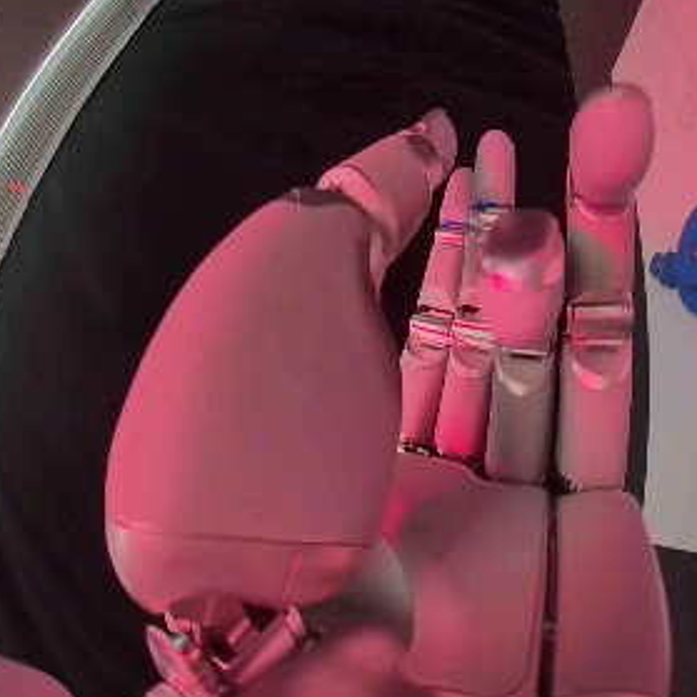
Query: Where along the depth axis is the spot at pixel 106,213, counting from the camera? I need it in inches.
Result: Approximately 32.9 inches.
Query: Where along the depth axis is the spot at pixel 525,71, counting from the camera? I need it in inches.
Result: Approximately 29.2 inches.
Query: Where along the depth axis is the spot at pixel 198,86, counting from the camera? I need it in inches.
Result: Approximately 34.9 inches.
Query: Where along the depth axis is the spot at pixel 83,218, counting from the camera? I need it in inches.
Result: Approximately 33.3 inches.
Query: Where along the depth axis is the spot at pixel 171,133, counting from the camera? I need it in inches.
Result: Approximately 33.8 inches.
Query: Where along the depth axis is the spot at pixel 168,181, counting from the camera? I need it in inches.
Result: Approximately 32.4 inches.
